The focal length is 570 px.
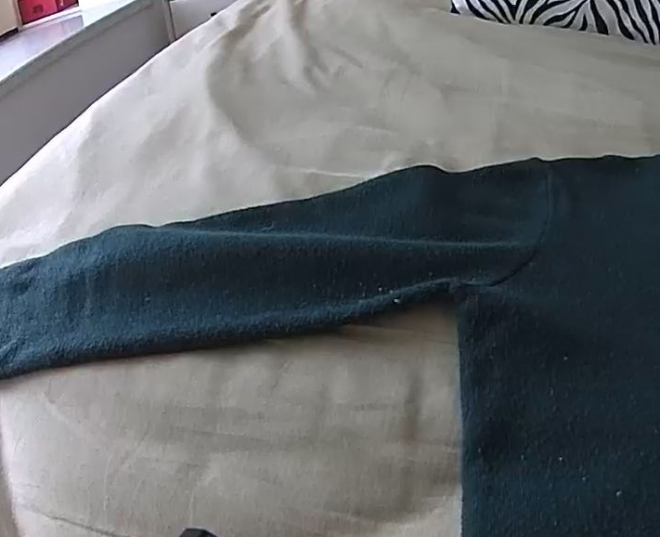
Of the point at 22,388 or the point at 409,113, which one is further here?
the point at 409,113

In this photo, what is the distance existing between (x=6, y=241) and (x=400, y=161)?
13.12 inches

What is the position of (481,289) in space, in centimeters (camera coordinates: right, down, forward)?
(7.8, 1.0, 28.9)

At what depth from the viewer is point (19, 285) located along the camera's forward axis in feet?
1.15

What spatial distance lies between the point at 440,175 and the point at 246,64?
38.6 centimetres

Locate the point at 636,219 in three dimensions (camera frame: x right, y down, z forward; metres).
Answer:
(0.202, -0.039, 0.343)

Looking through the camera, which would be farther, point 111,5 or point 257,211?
point 111,5

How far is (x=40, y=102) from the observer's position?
4.461ft

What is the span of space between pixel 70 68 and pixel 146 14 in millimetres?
398

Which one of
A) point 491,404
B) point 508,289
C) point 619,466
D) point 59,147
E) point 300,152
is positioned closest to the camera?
point 619,466

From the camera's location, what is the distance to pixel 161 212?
411mm

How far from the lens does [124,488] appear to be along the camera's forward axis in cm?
23.7

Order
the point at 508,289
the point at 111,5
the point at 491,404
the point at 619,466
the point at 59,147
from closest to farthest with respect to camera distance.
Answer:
the point at 619,466 → the point at 491,404 → the point at 508,289 → the point at 59,147 → the point at 111,5

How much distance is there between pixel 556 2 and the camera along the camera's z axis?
2.448 feet

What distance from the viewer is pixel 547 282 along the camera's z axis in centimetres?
29.8

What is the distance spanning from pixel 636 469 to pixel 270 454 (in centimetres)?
16.0

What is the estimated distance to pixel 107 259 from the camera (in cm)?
34.1

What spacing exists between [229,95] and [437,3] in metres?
0.47

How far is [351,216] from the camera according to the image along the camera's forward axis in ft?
1.20

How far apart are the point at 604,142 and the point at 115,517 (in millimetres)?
444

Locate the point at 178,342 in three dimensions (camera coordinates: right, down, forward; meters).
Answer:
(-0.082, 0.037, 0.296)

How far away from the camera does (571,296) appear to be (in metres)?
0.29

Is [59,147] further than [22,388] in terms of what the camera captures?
Yes
